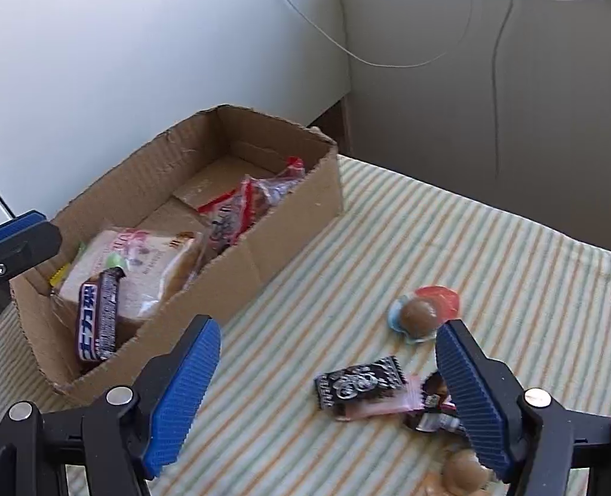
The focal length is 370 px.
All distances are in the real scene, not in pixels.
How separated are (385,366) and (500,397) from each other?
14.3 centimetres

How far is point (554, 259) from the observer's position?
0.761 ft

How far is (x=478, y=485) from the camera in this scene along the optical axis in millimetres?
145

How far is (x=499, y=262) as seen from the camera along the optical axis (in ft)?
0.793

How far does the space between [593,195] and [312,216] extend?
529 millimetres

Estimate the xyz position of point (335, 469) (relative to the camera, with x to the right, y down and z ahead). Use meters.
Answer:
(0.015, 0.124, 0.178)

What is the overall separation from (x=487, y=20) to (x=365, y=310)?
47.7 cm

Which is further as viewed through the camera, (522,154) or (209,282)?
(522,154)

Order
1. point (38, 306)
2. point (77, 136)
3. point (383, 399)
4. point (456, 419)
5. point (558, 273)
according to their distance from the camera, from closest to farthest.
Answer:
point (456, 419) → point (383, 399) → point (558, 273) → point (38, 306) → point (77, 136)

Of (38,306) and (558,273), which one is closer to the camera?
(558,273)

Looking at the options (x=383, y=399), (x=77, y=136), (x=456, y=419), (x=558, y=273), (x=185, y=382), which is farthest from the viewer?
(x=77, y=136)

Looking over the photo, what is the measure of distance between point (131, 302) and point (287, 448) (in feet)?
0.438

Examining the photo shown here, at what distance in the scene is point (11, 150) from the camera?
0.268 m

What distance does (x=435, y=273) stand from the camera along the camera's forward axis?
9.76 inches

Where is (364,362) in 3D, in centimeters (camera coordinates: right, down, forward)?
(3.5, 7.1, 21.8)

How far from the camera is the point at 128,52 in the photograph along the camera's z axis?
0.331m

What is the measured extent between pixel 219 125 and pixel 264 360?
241 mm

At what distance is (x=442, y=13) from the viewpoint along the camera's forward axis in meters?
0.461

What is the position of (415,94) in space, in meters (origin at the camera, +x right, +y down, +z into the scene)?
(0.198, -0.277, 0.602)

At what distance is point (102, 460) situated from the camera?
5.4 cm

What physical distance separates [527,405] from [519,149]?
597mm

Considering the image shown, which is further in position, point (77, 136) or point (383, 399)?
point (77, 136)

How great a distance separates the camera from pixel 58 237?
157 millimetres
